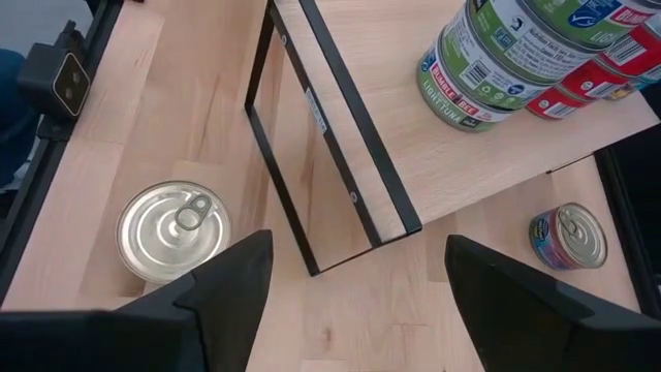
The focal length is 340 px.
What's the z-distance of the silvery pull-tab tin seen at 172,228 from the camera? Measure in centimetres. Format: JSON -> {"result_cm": 26.2}
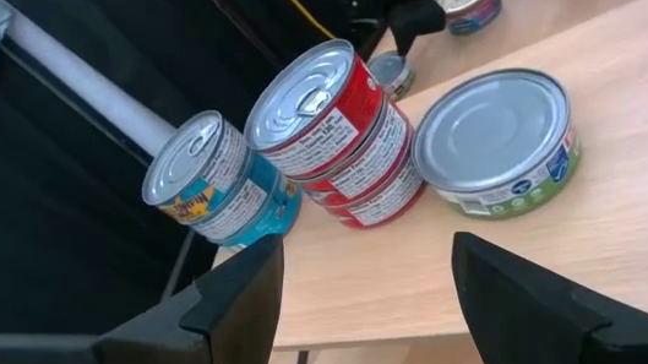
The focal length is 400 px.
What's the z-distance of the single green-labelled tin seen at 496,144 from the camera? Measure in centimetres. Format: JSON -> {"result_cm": 20.9}
